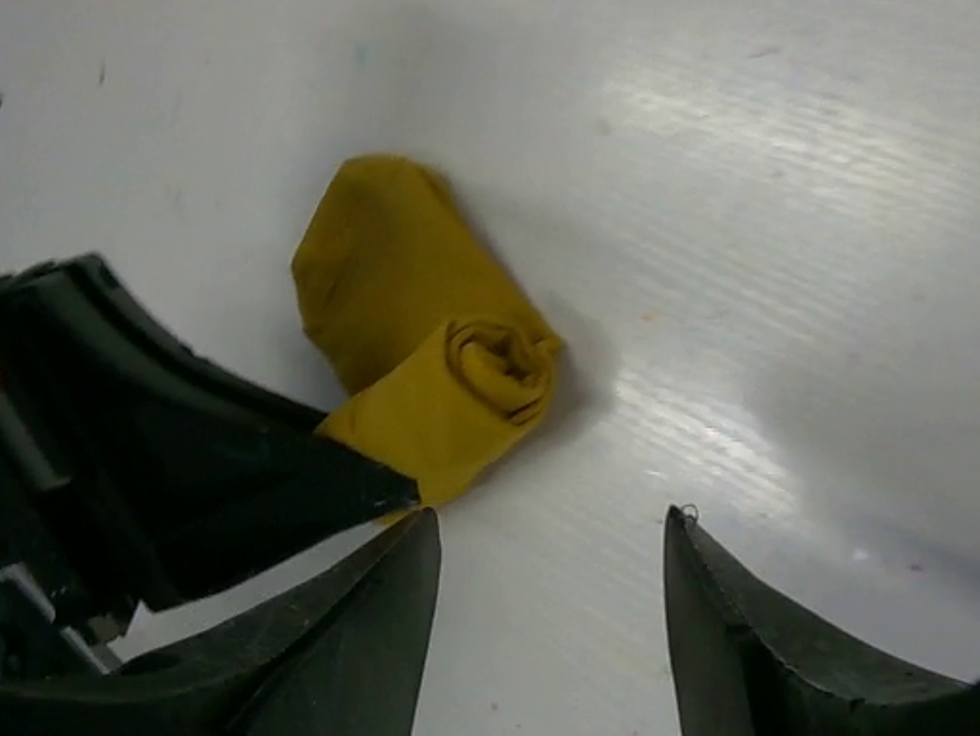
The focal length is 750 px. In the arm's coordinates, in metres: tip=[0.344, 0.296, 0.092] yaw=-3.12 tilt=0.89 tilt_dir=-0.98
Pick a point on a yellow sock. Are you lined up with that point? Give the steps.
Yellow sock: pixel (438, 346)
Going straight down, the gripper lands at: (710, 465)
Gap right in the image ≈ -0.070 m
Gap up in the image ≈ 0.034 m
Image right, in the arm's axes = (cos(yaw), sin(yaw)) = (cos(-3.12), sin(-3.12)) = (-1.000, -0.022)
Image up, in the arm's axes = (-sin(yaw), cos(yaw)) = (0.022, -1.000)
Move = gap right * image right + gap up * image up = -0.070 * (-1.000, -0.022) + 0.034 * (0.022, -1.000) = (0.071, -0.032) m
New position = tip + move = (0.344, 0.296) + (0.071, -0.032) = (0.415, 0.264) m
Length of the move = sqrt(0.071^2 + (-0.032)^2) = 0.078 m
Lined up (within 0.02 m)? 0.078 >= 0.02, so no
